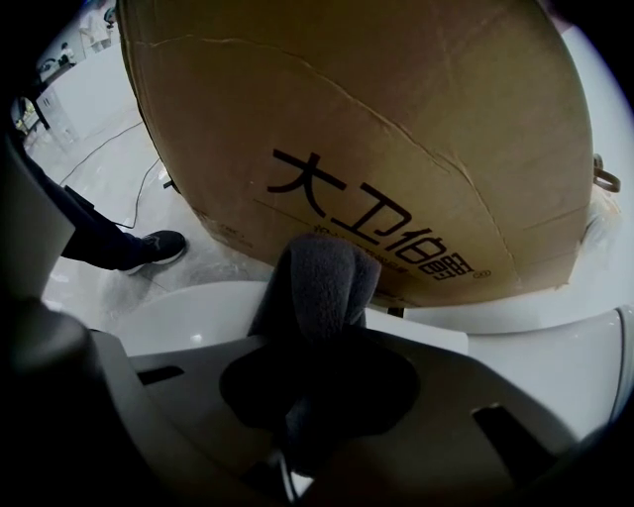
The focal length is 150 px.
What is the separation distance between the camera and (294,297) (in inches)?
3.72

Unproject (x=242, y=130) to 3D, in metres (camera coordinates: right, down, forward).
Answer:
(-0.072, -0.115, 0.109)

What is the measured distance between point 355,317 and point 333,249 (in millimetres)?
51

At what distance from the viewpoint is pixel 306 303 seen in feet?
0.304

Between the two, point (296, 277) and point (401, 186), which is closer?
point (296, 277)

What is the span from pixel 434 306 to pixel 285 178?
1.877ft

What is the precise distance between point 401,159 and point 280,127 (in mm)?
104

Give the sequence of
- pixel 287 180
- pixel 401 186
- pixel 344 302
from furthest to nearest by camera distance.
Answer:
pixel 287 180 → pixel 401 186 → pixel 344 302

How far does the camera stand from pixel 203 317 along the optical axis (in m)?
0.088

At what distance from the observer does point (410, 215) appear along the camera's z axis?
147 mm

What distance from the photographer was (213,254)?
458 millimetres

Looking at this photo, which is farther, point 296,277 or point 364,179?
point 364,179

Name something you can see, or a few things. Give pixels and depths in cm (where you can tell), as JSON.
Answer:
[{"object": "large cardboard box", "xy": [376, 148], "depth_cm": 10.0}, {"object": "white toilet lid", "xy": [182, 311]}, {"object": "dark grey cloth", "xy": [323, 282], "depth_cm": 9.6}, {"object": "black shoe", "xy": [150, 248]}]

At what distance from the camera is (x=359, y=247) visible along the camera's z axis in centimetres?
23.0

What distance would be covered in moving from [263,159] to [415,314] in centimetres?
65.7

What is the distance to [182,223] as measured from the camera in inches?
17.40

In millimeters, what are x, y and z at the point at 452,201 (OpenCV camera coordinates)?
(129, -49, 112)

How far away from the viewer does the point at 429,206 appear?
0.128 m
